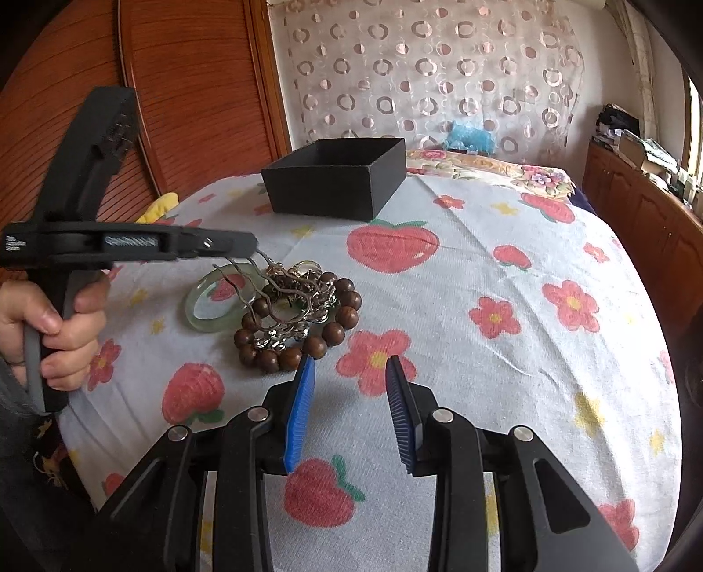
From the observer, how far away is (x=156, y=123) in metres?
0.62

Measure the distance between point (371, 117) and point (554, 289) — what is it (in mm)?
2139

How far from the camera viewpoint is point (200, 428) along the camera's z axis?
0.12 m

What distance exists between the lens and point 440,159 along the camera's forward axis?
1.17 m

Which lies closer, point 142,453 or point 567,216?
point 142,453

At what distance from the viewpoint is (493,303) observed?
6.54 inches

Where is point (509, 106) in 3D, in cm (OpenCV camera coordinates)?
(113.1, -135.2, 132.1)

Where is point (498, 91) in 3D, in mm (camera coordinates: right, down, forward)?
(1047, -1450, 1285)

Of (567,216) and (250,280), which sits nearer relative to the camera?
(250,280)

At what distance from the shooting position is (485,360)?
13.8 cm

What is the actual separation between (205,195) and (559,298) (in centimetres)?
52.4

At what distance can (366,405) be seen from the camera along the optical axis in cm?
13.0

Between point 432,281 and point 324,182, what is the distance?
141mm

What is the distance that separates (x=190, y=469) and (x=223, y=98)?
1.31 metres

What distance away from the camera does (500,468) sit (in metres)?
0.06

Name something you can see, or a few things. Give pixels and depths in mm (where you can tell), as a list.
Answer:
- brown bead bracelet [308, 348]
- green jade bangle [211, 315]
- hairpin [273, 299]: 188 mm
- circle-pattern curtain [418, 66]
- silver chain [303, 313]
- wooden headboard [176, 88]

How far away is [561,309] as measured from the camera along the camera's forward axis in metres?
0.15

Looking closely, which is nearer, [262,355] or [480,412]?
[480,412]
